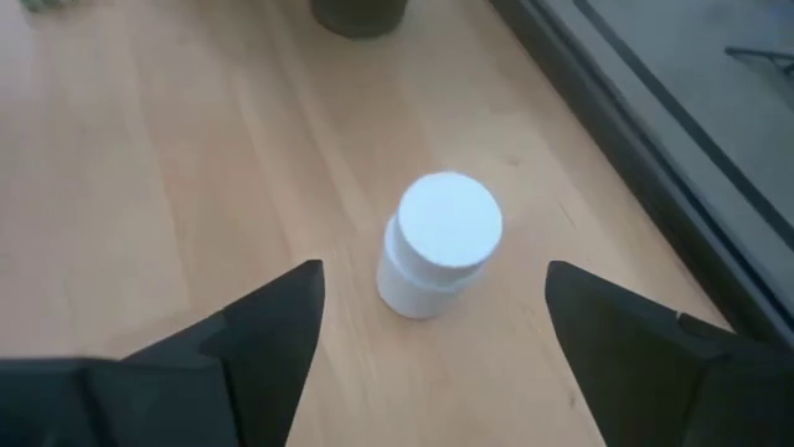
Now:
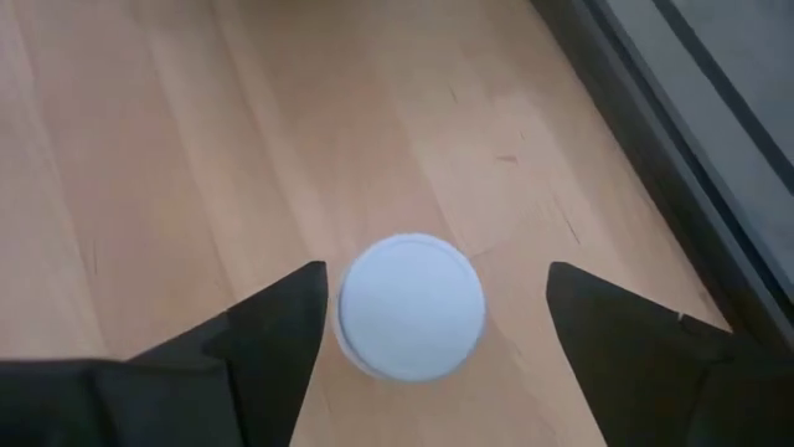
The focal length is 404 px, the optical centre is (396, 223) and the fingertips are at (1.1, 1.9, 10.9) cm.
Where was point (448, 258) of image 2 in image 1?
[474, 192]
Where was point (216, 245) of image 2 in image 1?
[282, 222]
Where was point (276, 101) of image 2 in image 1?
[326, 116]
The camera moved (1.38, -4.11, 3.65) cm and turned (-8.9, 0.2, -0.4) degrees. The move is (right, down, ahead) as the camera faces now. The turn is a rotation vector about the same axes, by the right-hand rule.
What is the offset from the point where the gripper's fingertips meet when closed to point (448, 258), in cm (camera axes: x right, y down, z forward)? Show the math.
Same point in image 1: (474, 192)
Lens distortion: small
Without the rotation = (474, 192) rotated by (8.9, -0.2, 0.4) degrees = (475, 128)
Shift in y = 128 - 258 = -130 px
Pixels from centre = 128 - 223 = -95 px
Depth = (focal length * move down - pixels from centre * move ahead) / shift = (404 * (-4.11) - (-95) * 3.65) / (-130) = (-1660.44 - (-346.75)) / (-130) = -1313.69 / (-130) = 10.1 cm
Right of the camera = (x - centre x) * depth / focal length = (448 - 396) * 10.1 / 404 = 1.3 cm
Down from the camera = (y - centre y) * depth / focal length = (258 - 223) * 10.1 / 404 = 0.9 cm
Offset = (right, down, depth) - fingertips = (1.3, 0.9, 10.1) - (1.1, 1.9, 10.9) = (0.2, -1.0, -0.8) cm
Would closing now pinch that exact spot? maybe
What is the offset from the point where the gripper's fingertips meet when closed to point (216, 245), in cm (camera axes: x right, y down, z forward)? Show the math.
Same point in image 1: (282, 222)
Lens distortion: small
Without the rotation = (282, 222) rotated by (8.9, -0.2, 0.4) degrees = (279, 158)
Shift in y = 158 - 245 = -87 px
Pixels from centre = 158 - 223 = -65 px
Depth = (focal length * move down - pixels from centre * move ahead) / shift = (404 * (-4.11) - (-65) * 3.65) / (-87) = (-1660.44 - (-237.25)) / (-87) = -1423.19 / (-87) = 16.4 cm
Right of the camera = (x - centre x) * depth / focal length = (216 - 396) * 16.4 / 404 = -7.3 cm
Down from the camera = (y - centre y) * depth / focal length = (245 - 223) * 16.4 / 404 = 0.9 cm
Offset = (right, down, depth) - fingertips = (-7.3, 0.9, 16.4) - (1.1, 1.9, 10.9) = (-8.4, -1.0, 5.5) cm
Would closing now pinch that exact spot? no
